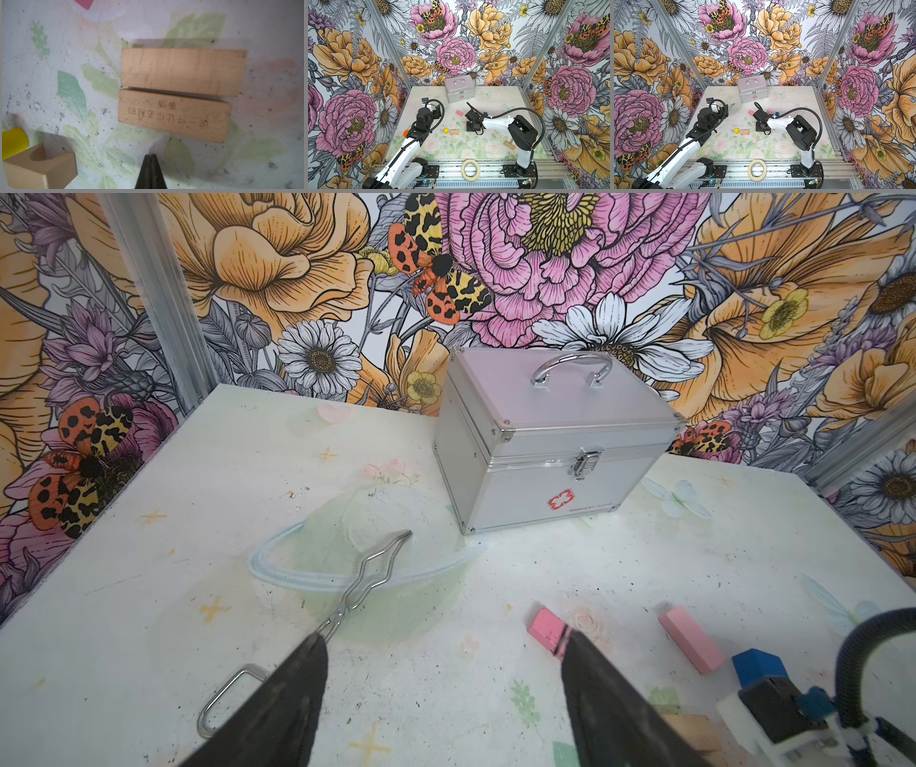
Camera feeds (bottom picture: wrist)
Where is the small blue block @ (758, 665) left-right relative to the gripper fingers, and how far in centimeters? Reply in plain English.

Roughly 33 cm right for the small blue block @ (758, 665).

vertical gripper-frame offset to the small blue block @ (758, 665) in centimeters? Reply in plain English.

23 cm down in the tool frame.

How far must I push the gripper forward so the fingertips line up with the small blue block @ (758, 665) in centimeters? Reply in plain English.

15 cm along the approach axis.

